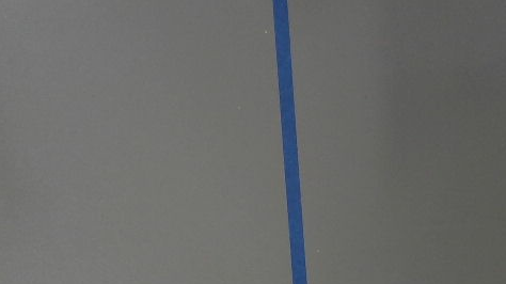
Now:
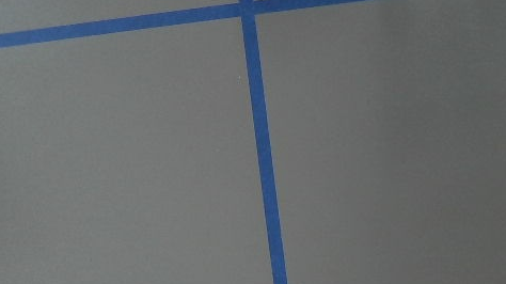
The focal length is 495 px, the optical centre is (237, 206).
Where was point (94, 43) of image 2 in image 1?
out of view
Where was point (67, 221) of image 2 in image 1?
[80, 175]
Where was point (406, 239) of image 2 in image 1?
[429, 210]
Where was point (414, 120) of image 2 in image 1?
[445, 86]
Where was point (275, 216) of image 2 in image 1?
[295, 179]
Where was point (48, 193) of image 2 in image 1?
[61, 145]
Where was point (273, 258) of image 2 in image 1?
[291, 224]
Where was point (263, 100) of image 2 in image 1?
[288, 58]
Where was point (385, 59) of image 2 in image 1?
[419, 20]
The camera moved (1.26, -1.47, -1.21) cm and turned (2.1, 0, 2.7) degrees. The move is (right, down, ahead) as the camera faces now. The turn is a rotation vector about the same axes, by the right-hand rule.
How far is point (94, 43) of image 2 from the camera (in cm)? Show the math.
In image 1: out of view, so can't triangulate
Depth ≈ 36.0 cm
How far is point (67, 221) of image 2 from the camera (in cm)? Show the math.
In image 1: (80, 175)
Lens distortion: small
Corrected for the turn = (80, 175) rotated by (-2.1, 0, -2.7) degrees = (79, 201)
Shift in y = 201 − 221 = -20 px
Pixels from centre = 201 − 206 = -5 px
Depth = (focal length × move down − pixels from centre × move ahead) / shift = (495 × (-1.47) − (-5) × (-1.21)) / (-20) = (-727.65 − 6.05) / (-20) = -733.7 / (-20) = 36.7 cm
